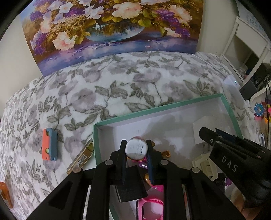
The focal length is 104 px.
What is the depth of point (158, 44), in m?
0.27
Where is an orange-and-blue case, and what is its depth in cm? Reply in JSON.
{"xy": [49, 144], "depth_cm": 15.3}
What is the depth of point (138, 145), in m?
0.10
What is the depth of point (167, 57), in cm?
27.5
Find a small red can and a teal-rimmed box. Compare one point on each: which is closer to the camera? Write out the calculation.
Small red can: at (136, 149), depth: about 9.5 cm
Teal-rimmed box: at (169, 109), depth: about 18.3 cm
Compare the depths: 9.5 < 18.3
Closer: small red can
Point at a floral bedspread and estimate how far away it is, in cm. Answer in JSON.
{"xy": [119, 84], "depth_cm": 22.9}
